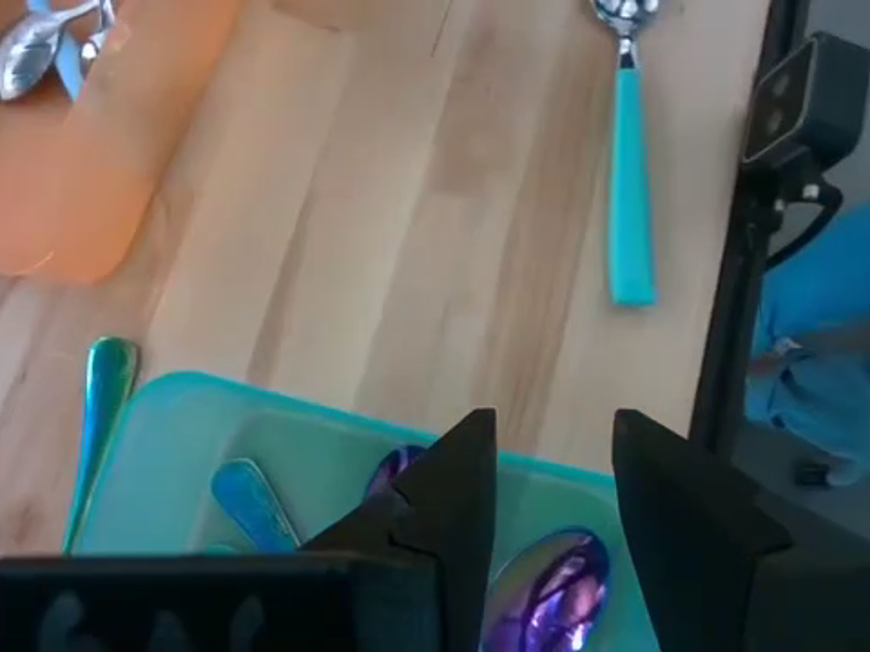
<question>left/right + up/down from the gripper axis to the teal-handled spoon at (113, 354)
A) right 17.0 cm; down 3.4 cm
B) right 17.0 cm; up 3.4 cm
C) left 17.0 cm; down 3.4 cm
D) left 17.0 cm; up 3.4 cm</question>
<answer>C</answer>
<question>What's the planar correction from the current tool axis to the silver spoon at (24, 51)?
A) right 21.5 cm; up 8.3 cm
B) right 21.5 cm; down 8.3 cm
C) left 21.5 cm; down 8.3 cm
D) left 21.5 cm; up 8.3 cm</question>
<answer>D</answer>
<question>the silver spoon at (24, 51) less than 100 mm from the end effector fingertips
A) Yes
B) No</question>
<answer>B</answer>
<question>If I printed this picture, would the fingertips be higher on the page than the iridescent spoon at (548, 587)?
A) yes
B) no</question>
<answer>A</answer>
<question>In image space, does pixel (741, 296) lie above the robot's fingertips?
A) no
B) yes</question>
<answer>B</answer>
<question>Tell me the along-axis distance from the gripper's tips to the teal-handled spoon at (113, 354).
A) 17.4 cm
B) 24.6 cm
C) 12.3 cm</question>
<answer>C</answer>
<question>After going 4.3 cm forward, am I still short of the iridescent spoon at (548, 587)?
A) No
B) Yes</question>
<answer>B</answer>
